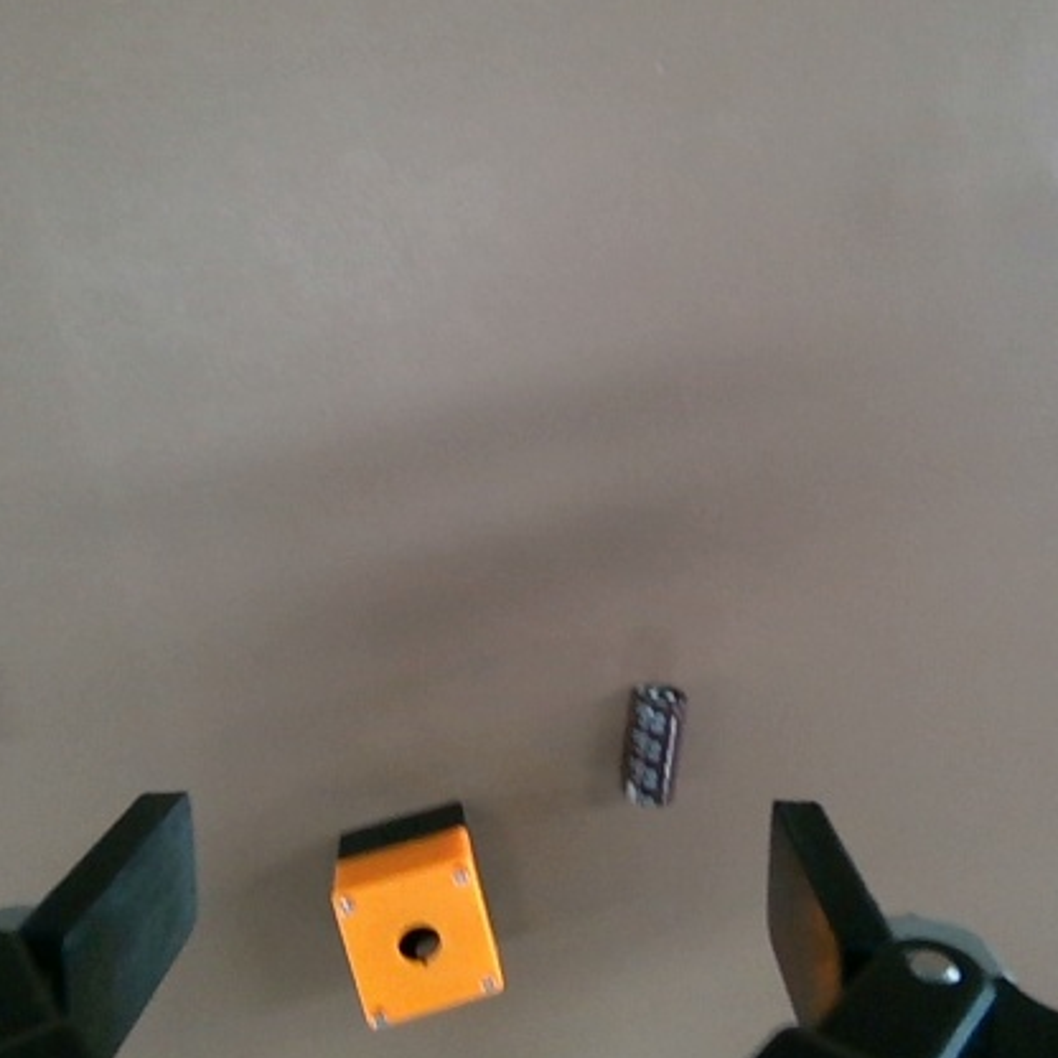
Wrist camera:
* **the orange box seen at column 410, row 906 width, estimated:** 72 millimetres.
